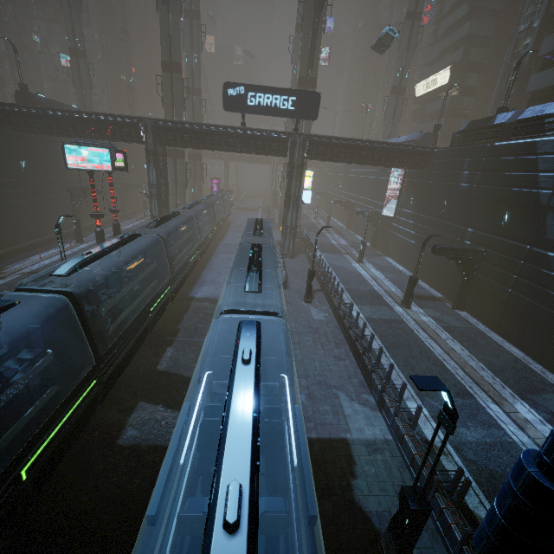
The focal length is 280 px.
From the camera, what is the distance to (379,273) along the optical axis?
28234mm

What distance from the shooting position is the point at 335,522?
767cm

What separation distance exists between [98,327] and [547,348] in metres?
23.5

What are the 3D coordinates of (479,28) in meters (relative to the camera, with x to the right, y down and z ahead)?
(28.62, -35.11, 39.22)

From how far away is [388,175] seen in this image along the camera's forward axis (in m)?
35.7

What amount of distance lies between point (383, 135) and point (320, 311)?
38356 millimetres

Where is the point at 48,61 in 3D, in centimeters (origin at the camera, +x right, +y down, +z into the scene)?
(-4523, -4249, 5472)

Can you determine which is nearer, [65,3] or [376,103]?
[65,3]

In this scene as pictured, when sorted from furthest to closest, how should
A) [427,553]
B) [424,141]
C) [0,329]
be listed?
1. [424,141]
2. [0,329]
3. [427,553]

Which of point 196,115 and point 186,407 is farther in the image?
point 196,115

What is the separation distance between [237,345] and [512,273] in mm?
19599

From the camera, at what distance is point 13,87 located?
55688 millimetres

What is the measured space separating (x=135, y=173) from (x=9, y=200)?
93.4 ft

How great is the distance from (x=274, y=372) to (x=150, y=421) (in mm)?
7352

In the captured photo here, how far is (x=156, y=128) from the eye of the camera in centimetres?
2466

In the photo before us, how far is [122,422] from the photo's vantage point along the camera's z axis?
11.2 meters

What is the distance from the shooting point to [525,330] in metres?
16.6

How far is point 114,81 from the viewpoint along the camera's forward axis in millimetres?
61312

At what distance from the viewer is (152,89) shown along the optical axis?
7900 centimetres

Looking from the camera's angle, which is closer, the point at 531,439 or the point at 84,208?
the point at 531,439

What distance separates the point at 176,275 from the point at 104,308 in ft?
27.4

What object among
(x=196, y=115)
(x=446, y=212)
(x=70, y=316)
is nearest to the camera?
(x=70, y=316)

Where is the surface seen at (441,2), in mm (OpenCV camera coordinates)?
(28017, -46695, 47062)
